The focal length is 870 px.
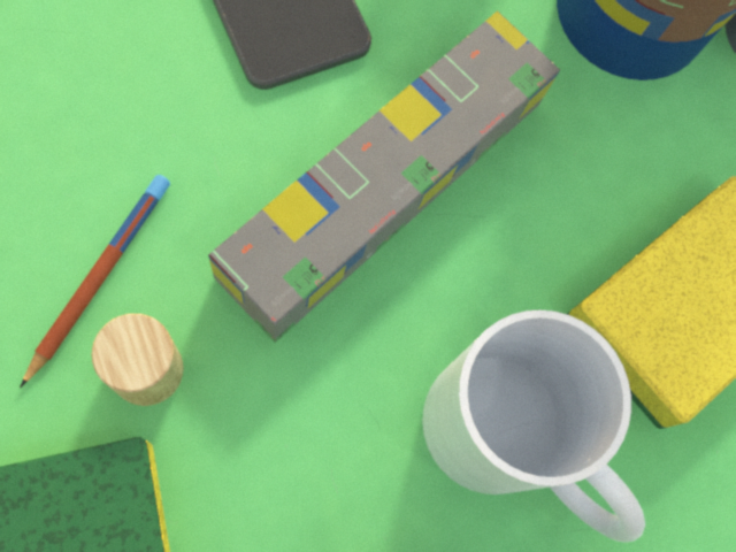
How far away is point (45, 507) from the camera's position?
14.40 inches

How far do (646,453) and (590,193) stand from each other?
0.135 metres

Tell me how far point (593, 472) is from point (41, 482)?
22.7 cm

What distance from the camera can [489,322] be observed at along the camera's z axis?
1.423 ft

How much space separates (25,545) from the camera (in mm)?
361

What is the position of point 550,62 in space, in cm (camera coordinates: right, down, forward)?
(9.0, -10.6, 43.2)

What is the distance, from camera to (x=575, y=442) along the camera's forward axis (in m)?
0.383

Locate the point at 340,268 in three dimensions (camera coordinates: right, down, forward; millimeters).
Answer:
(-12, -3, 398)

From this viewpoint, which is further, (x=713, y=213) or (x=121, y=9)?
(x=121, y=9)

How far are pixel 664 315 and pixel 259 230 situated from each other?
0.636 feet

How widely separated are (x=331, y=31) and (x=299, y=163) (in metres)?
0.075

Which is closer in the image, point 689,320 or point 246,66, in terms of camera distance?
point 689,320

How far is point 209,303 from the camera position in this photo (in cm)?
42.2

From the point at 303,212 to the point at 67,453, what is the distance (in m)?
0.146

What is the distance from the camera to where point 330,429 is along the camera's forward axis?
411mm

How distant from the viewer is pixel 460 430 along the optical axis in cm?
34.0

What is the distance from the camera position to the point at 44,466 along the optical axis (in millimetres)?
370

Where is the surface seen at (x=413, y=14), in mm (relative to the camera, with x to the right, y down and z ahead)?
(25, -143, 478)

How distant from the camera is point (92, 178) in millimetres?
434

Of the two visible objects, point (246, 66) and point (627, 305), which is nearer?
point (627, 305)

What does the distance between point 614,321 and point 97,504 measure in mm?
245
